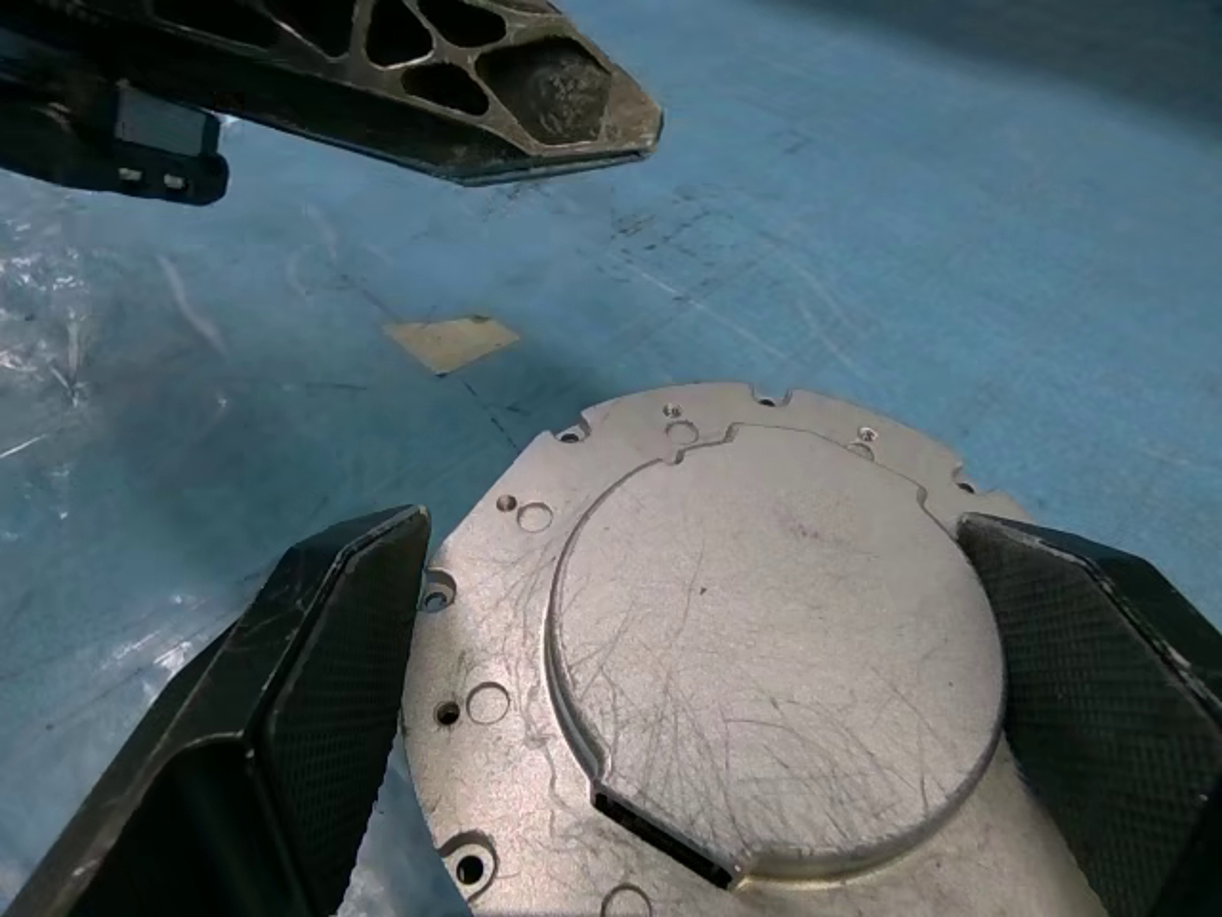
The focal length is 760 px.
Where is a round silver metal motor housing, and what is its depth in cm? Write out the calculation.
Location: (707, 669)
Opposite edges: (413, 650), (999, 650)
Size in the image = 999 - 413 = 586 px
Actual size ≈ 7.0 cm
Distance = focal length * actual size / size in the image = 760 * 7.0 / 586 = 9.1 cm
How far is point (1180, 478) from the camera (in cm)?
17.0
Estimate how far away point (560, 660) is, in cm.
8.6
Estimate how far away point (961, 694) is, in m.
0.084
